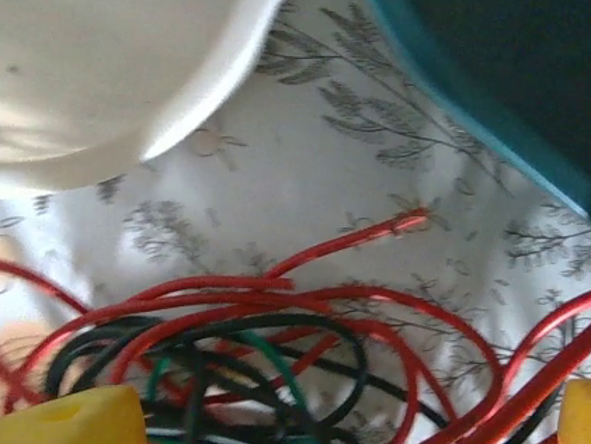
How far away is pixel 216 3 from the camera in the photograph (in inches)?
6.02

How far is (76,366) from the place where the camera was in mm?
160

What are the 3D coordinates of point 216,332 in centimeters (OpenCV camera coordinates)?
(-2.1, 2.9, 15.0)

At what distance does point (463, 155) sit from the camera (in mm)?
153

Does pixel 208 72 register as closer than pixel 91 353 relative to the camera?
Yes

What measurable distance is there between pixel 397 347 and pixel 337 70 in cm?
8.0

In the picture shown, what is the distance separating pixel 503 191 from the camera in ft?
0.50

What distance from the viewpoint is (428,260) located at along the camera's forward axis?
157mm

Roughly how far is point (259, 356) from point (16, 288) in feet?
0.24

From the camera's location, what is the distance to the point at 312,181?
15.7 cm

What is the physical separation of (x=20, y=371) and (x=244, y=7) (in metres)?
0.13

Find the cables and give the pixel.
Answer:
(285, 413)

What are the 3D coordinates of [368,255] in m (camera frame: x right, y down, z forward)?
(0.021, 0.009, 0.158)

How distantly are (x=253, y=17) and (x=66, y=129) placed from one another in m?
0.09

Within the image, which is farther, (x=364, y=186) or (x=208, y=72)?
(x=364, y=186)

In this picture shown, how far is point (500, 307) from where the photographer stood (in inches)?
6.20

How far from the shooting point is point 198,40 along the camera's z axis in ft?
0.51
